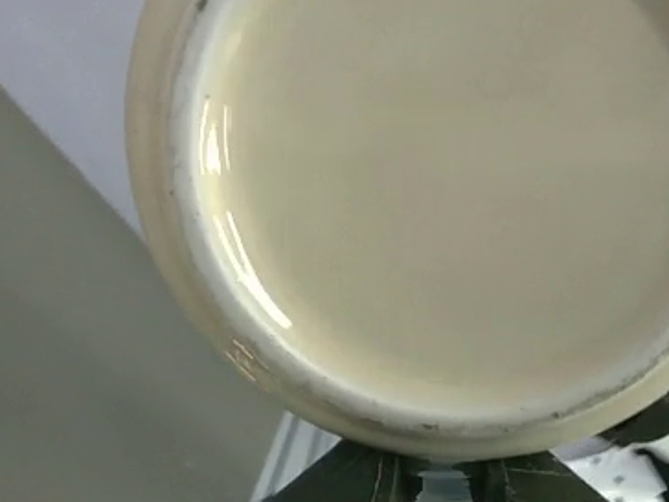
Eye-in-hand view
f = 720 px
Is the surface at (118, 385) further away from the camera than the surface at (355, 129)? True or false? True
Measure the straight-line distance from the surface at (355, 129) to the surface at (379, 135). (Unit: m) 0.003 meters
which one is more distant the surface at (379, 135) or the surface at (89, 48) The surface at (89, 48)
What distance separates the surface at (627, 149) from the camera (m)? 0.080 meters
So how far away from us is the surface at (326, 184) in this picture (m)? 0.088 meters
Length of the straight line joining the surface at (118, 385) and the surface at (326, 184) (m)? 0.491 meters
